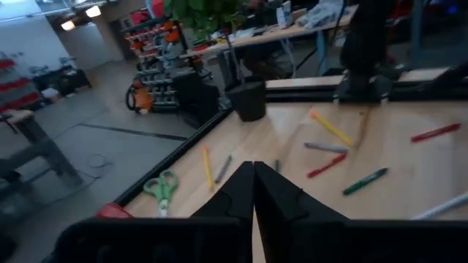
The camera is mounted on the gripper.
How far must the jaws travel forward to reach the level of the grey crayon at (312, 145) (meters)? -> Approximately 0.357 m.
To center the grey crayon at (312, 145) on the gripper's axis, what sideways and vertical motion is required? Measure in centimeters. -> The gripper should go 14.8 cm to the right and 13.6 cm down.
